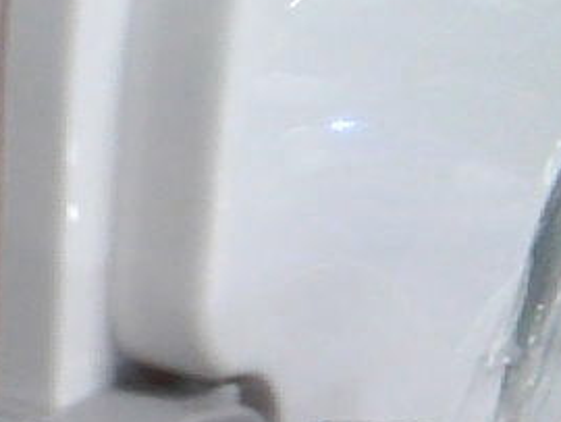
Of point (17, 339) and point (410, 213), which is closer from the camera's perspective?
point (17, 339)

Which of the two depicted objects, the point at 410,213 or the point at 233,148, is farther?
the point at 410,213

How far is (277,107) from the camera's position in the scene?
103 mm

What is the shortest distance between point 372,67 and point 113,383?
0.045 m

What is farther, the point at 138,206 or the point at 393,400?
the point at 393,400

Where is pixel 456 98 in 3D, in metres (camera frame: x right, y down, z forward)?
(0.022, -0.014, 0.138)

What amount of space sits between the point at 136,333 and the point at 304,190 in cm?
2.5

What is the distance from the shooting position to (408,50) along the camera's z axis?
0.122 m

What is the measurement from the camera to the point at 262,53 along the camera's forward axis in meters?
0.099

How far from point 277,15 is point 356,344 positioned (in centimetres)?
4.8

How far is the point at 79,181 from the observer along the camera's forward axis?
9.2 centimetres

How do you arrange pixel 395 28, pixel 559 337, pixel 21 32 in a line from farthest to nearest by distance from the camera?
pixel 559 337 → pixel 395 28 → pixel 21 32

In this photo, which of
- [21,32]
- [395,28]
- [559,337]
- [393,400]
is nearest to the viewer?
[21,32]

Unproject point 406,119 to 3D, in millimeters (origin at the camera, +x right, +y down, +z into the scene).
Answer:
(15, -11, 127)

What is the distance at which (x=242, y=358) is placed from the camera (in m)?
0.104

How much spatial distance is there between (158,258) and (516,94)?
3.08 inches

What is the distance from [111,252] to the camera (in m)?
0.095

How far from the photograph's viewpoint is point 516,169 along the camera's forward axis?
16.7cm

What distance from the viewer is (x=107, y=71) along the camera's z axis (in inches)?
3.55

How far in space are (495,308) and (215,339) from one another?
90 millimetres

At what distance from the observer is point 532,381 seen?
20.9cm

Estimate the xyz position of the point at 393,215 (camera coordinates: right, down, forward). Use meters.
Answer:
(0.014, 0.001, 0.133)

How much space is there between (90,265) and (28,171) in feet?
0.034
